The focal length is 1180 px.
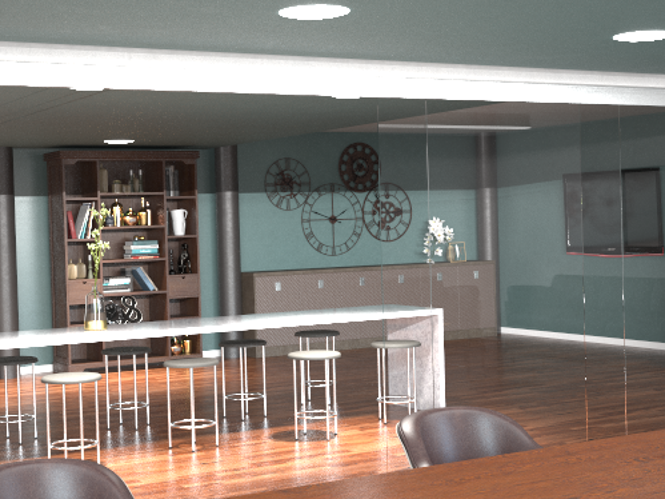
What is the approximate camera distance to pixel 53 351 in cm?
1065

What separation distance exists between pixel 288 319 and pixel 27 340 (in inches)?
65.6

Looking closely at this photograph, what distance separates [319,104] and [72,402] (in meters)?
3.10

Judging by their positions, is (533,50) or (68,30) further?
(533,50)

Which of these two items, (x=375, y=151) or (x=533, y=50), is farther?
(x=375, y=151)

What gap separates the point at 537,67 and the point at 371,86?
92 centimetres

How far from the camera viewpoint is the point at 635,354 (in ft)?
21.2

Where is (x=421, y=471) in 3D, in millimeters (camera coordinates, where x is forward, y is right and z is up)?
(2801, 210, -524)

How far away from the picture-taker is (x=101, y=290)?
10458 mm

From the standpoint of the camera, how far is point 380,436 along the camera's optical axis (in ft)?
23.3

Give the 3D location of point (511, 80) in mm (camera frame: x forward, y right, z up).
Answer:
(5876, 882, 834)

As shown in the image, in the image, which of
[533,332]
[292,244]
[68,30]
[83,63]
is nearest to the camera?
[68,30]

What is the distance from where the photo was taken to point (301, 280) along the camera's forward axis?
11.6 meters

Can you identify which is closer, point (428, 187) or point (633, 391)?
point (428, 187)

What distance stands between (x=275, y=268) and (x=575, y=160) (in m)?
6.05

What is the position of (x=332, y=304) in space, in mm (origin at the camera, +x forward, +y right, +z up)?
(11831, -2, -553)

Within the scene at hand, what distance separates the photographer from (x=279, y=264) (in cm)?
1197

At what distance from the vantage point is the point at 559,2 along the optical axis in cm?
409

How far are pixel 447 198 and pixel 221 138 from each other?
458 cm

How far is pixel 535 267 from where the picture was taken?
608 centimetres

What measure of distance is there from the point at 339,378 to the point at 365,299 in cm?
234

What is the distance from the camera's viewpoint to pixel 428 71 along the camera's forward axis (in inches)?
221

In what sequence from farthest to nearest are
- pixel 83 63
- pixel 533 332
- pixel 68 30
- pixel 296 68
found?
1. pixel 533 332
2. pixel 296 68
3. pixel 83 63
4. pixel 68 30
